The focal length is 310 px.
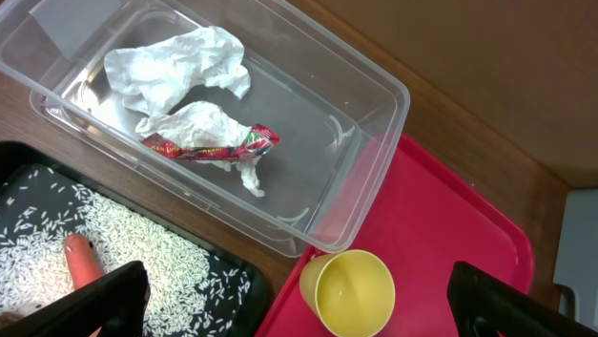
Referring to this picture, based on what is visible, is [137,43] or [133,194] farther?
[137,43]

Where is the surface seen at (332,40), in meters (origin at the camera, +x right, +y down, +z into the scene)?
(0.032, -0.125, 0.301)

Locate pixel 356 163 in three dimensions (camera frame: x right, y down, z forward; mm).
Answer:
(66, -5, 359)

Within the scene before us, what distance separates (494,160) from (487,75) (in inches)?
5.43

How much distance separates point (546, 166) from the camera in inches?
19.57

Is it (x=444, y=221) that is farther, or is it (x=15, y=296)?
(x=444, y=221)

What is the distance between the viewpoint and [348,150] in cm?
38.8

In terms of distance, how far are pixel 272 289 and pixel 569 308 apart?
1.394 feet

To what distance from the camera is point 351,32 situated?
17.45 inches

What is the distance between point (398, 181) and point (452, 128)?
0.453 feet

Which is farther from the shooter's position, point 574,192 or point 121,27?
point 574,192

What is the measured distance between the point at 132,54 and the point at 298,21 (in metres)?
0.16

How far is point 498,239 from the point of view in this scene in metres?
0.44

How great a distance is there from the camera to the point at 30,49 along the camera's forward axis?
0.821ft

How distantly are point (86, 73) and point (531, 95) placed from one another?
21.07 inches

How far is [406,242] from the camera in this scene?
1.288ft

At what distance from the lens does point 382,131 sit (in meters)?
0.32

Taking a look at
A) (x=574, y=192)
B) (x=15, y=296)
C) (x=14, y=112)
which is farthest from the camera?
(x=574, y=192)

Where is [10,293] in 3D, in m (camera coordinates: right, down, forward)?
(-0.245, 0.106, 0.262)

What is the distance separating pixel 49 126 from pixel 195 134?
0.485 feet

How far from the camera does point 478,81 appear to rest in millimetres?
426

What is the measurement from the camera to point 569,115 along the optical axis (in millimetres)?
403

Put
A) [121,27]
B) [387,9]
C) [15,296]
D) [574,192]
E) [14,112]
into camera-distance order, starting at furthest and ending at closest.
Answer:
[574,192], [387,9], [121,27], [14,112], [15,296]
